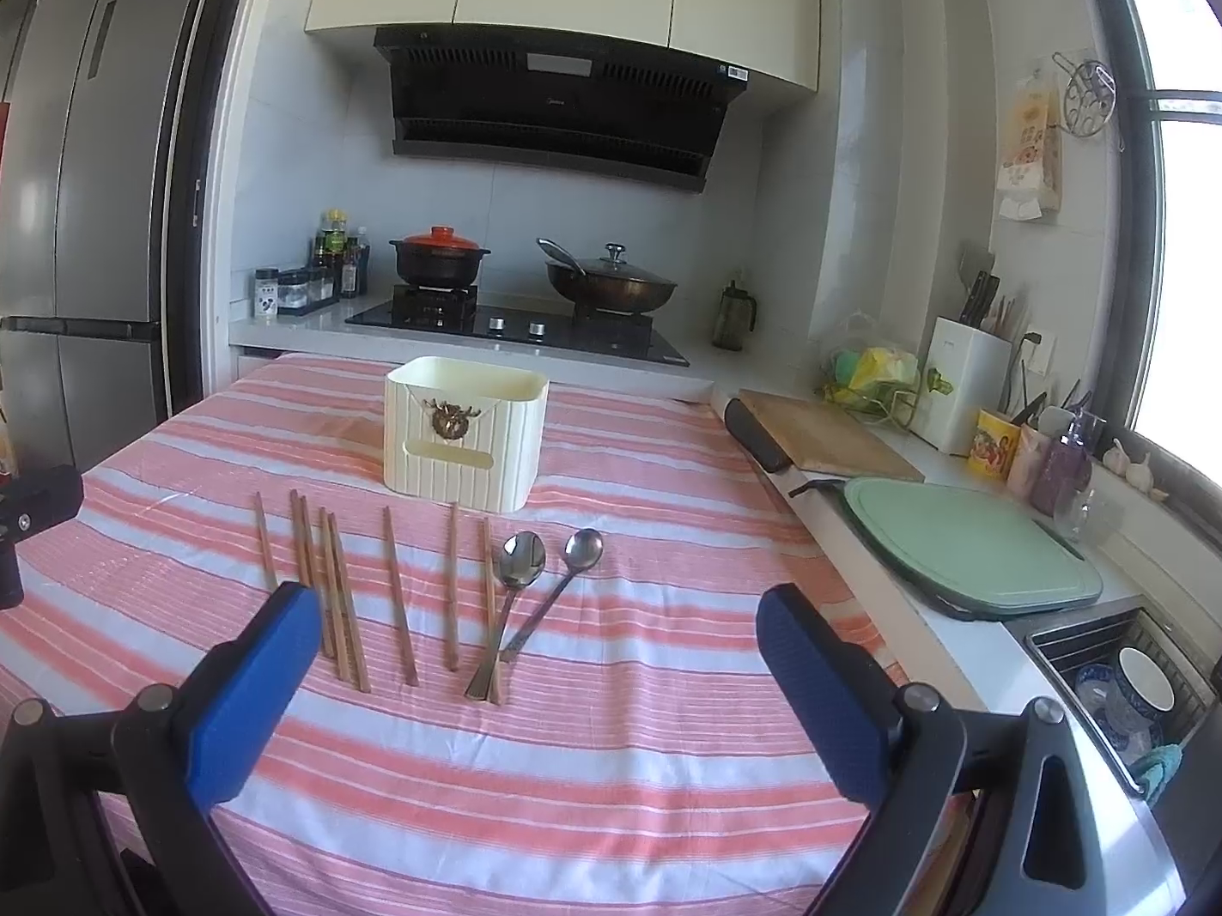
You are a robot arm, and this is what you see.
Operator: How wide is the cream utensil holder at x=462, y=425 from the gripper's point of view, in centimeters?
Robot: 16.3 centimeters.
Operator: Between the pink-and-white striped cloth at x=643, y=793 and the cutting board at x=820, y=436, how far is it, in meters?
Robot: 0.599 meters.
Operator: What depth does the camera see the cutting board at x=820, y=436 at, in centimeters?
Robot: 69.1 centimeters.
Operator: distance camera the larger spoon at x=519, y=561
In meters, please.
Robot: 0.447 meters.
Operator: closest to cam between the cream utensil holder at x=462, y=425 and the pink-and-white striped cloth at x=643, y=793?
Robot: The pink-and-white striped cloth.
